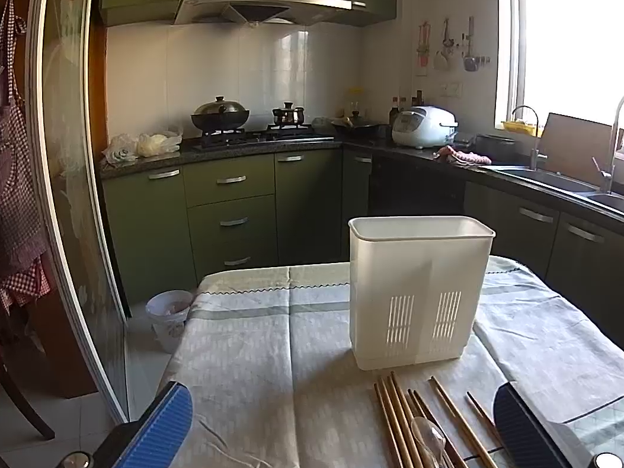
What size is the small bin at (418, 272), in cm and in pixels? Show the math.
True size ≈ 16.6 cm
Opposite edges: (421, 217), (423, 362)
Size in the image = sqrt((423 - 421)^2 + (362 - 217)^2) = 145 px
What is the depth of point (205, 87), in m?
1.894
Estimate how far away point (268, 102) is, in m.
2.132
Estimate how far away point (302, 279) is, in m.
0.604
